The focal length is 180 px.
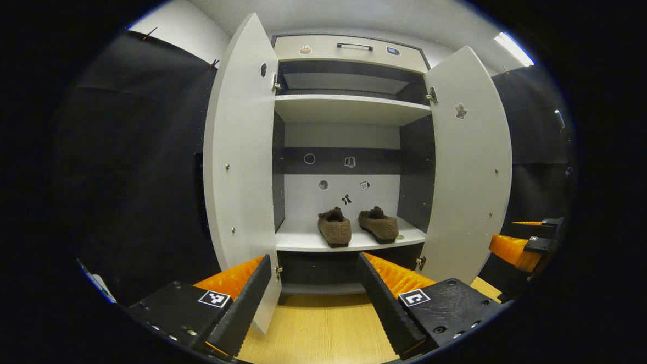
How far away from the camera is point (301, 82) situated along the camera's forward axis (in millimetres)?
589

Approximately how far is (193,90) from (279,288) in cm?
117.2

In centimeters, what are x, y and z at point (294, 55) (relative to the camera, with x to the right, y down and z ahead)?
(-7.9, -43.1, 39.1)

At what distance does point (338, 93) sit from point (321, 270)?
2.689ft

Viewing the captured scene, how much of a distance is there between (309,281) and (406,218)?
0.45 m

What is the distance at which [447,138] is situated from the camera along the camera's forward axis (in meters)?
0.37

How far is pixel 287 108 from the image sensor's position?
48.4 centimetres

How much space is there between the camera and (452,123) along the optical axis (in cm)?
33.4

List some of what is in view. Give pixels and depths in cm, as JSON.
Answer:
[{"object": "white shoe cabinet", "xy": [347, 109], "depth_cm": 49.7}]

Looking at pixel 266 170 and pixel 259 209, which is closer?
pixel 259 209

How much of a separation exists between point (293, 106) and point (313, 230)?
1.523 feet

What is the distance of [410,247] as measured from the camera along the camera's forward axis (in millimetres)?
543

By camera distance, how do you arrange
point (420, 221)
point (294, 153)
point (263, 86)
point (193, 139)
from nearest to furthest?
point (263, 86) → point (420, 221) → point (294, 153) → point (193, 139)

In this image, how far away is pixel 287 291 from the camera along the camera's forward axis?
44.8 centimetres

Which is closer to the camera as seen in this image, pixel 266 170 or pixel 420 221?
pixel 266 170

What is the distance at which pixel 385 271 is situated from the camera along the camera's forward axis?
0.11 metres

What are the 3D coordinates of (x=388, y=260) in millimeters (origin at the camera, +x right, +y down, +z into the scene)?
(269, 364, 623)

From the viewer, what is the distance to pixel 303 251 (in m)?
0.45
